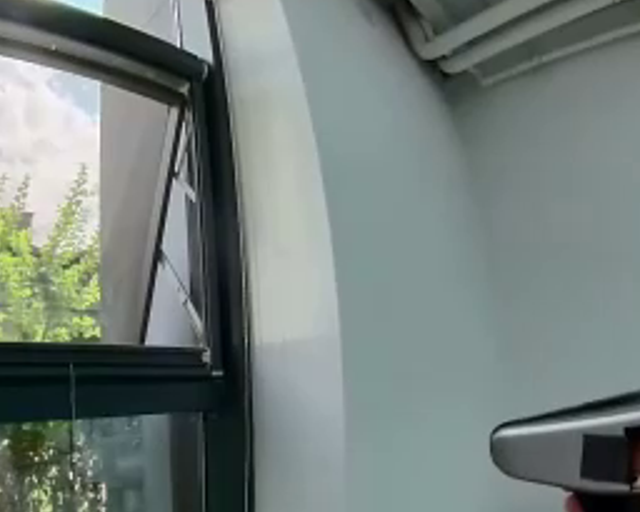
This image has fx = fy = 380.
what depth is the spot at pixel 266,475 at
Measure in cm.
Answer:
70.4 centimetres
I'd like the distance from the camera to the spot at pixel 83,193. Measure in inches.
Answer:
32.8 inches
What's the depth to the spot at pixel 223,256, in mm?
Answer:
845 millimetres
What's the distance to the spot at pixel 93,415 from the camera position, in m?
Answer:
0.521 metres
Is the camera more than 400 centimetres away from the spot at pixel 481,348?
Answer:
no
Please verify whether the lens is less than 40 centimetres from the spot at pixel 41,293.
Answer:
no
